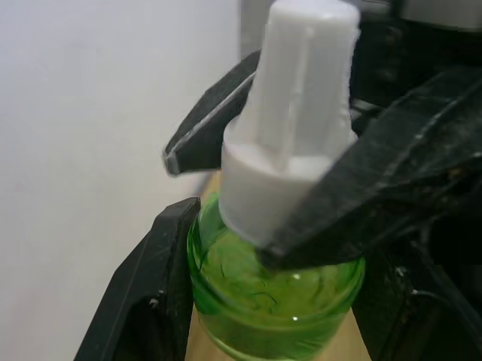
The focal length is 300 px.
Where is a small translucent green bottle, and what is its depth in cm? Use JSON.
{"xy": [271, 294], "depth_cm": 6.5}
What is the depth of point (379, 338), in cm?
6.6
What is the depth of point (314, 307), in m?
0.065
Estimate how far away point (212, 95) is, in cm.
6.7
